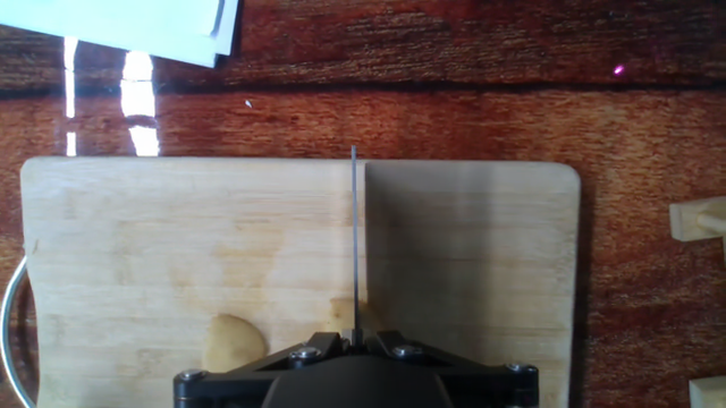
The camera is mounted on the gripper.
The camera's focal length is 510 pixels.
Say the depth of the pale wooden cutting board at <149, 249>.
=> The pale wooden cutting board at <149, 249> sits about 0.313 m away.
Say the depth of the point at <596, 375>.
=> The point at <596, 375> sits about 0.323 m away.
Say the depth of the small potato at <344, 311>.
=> The small potato at <344, 311> sits about 0.305 m away.
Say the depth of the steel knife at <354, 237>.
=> The steel knife at <354, 237> sits about 0.305 m away.
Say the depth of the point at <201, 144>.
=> The point at <201, 144> sits about 0.323 m away.
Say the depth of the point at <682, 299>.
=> The point at <682, 299> sits about 0.315 m away.
